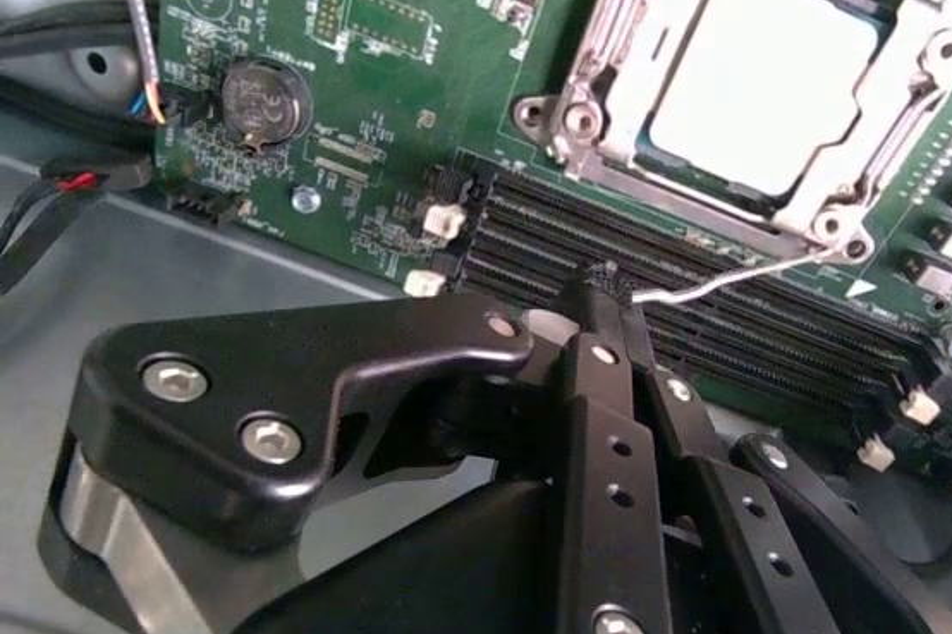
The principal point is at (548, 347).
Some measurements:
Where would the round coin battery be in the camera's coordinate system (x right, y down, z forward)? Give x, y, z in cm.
(-7.3, -6.3, 17.4)

